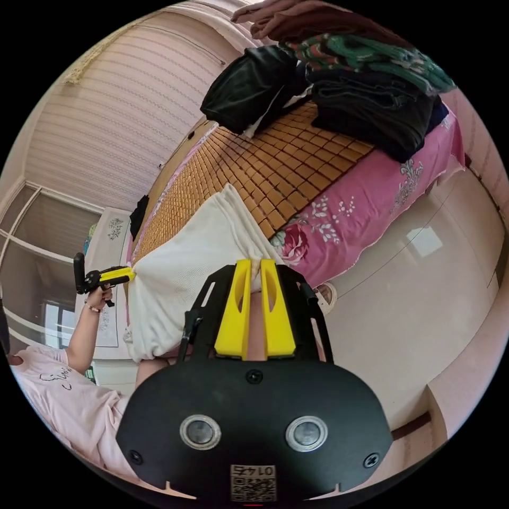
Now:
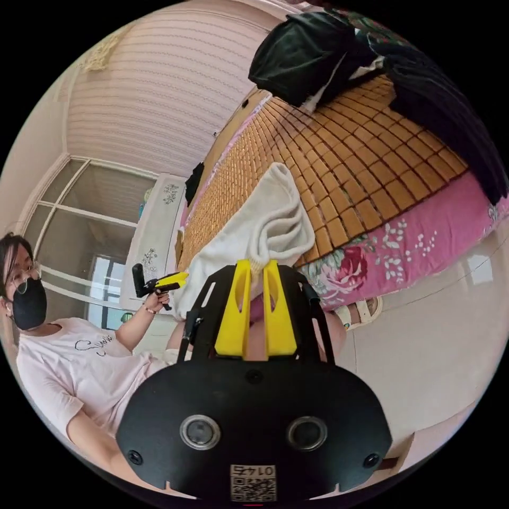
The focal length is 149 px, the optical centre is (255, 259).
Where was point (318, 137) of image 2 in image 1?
[255, 157]
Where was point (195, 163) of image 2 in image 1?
[139, 195]
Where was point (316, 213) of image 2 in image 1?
[258, 211]
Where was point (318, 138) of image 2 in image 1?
[256, 157]
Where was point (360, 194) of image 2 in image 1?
[290, 189]
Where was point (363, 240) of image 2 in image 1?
[297, 219]
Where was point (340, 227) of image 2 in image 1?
[278, 215]
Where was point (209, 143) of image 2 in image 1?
[154, 175]
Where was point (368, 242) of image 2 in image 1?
[301, 218]
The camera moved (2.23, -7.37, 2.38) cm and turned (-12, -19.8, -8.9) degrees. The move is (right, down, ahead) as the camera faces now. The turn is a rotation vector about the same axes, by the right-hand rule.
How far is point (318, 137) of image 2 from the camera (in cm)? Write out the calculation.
In image 1: (255, 157)
Lens distortion: too large to triangulate
Depth ≈ 23.6 cm
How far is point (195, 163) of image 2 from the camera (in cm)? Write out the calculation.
In image 1: (139, 195)
Lens distortion: too large to triangulate
Depth ≈ 183.7 cm
